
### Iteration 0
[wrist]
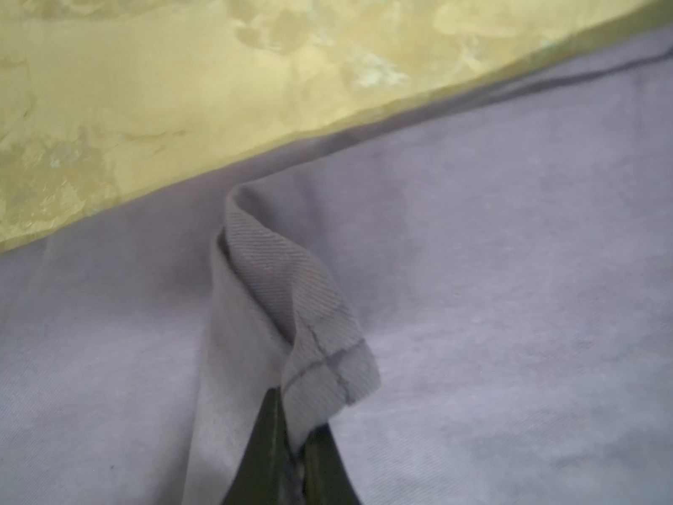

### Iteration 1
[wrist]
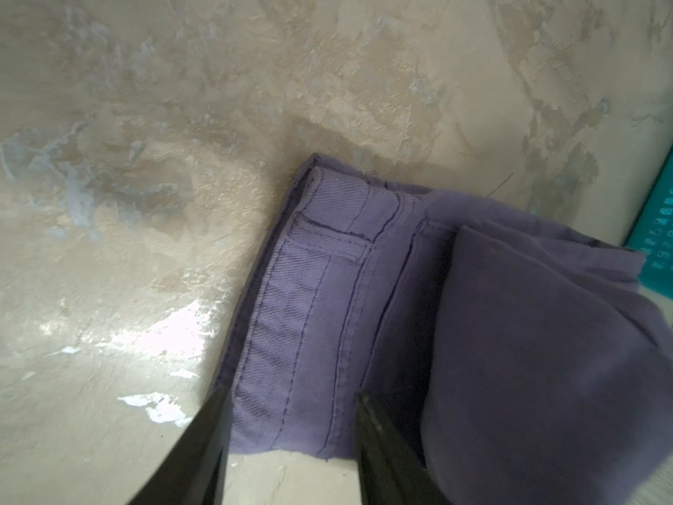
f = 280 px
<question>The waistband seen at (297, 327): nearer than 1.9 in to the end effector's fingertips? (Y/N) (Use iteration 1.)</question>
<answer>N</answer>
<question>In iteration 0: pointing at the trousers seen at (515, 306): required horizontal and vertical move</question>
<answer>Just 3.5 in to the right and 0.6 in up.</answer>
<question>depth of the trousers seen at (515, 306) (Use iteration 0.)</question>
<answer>Roughly 4.5 in.</answer>
